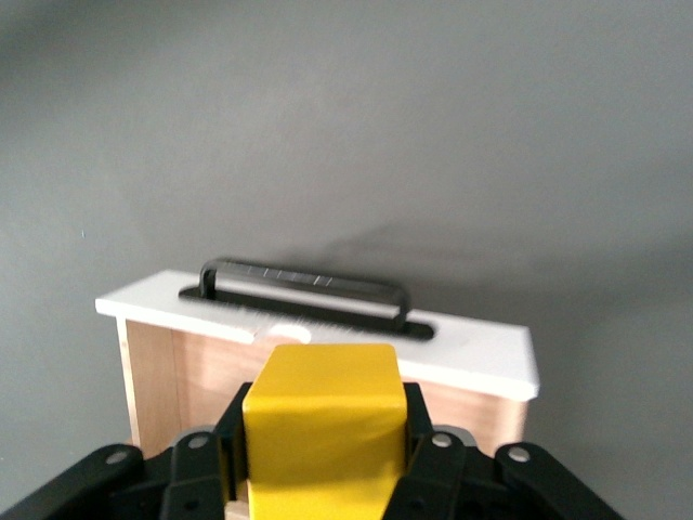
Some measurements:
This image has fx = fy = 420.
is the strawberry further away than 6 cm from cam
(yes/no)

I can't spot any strawberry.

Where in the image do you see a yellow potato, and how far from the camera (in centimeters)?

This image doesn't seem to have a yellow potato in it.

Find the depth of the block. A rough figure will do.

about 13 cm

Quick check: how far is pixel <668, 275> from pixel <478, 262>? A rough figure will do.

about 16 cm

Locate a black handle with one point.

<305, 287>

